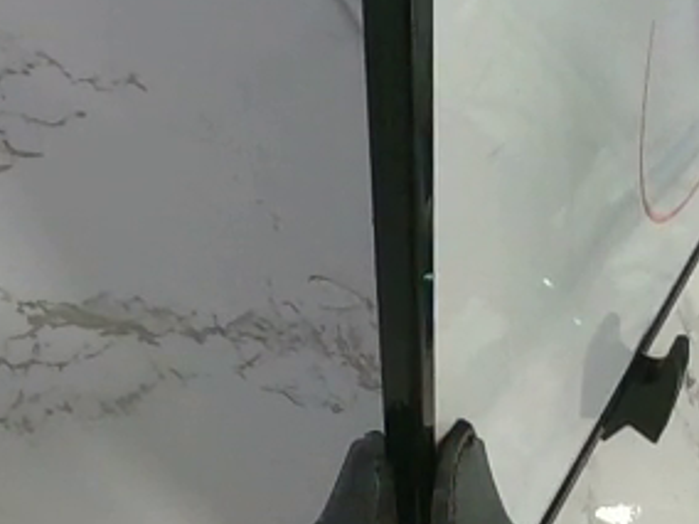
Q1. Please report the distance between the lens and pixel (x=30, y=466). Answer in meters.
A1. 0.168 meters.

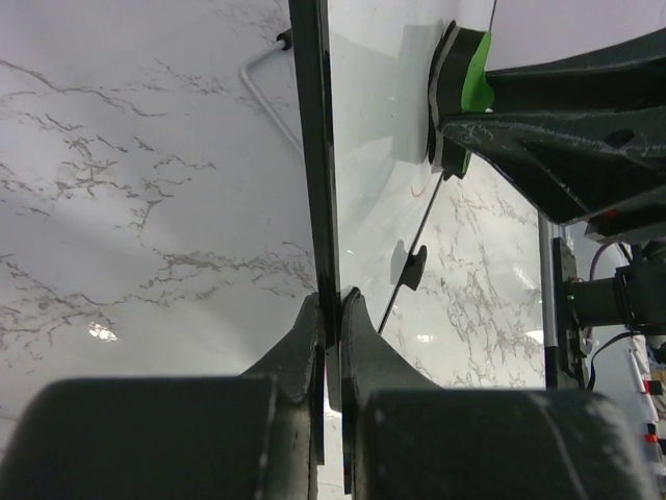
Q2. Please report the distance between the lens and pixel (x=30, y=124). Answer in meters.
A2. 0.153 meters.

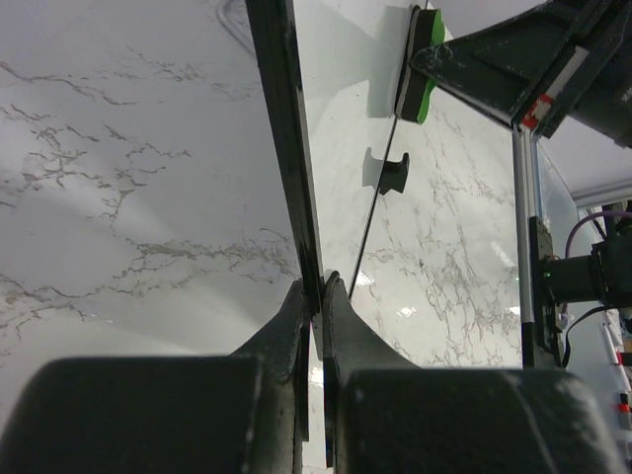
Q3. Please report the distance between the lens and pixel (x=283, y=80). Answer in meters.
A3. 0.085 meters.

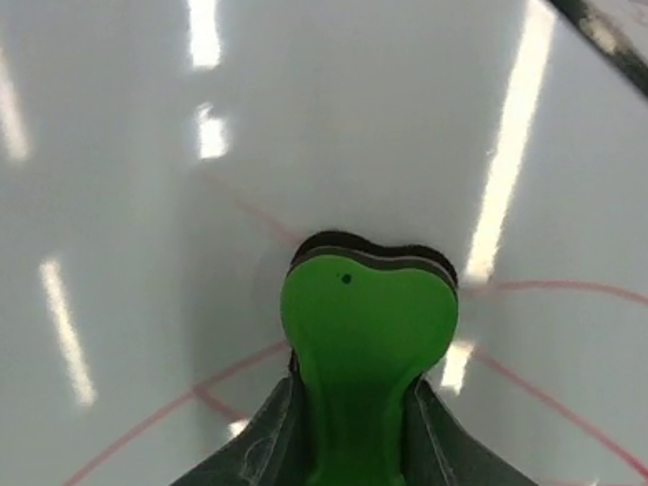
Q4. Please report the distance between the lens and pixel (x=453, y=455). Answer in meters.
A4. 0.095 meters.

